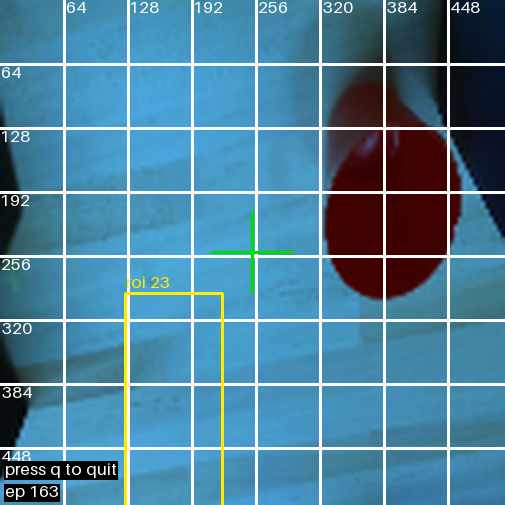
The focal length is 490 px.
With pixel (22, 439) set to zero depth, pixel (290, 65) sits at -12.2 cm.
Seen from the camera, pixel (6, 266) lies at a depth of 36.7 cm.
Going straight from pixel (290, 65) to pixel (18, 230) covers 21.3 cm.
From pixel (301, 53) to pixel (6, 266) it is 24.5 cm.
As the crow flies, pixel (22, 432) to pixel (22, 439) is 0.7 cm.
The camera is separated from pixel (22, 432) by 43.2 cm.
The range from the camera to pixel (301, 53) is 31.1 cm.
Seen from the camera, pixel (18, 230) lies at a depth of 35.5 cm.
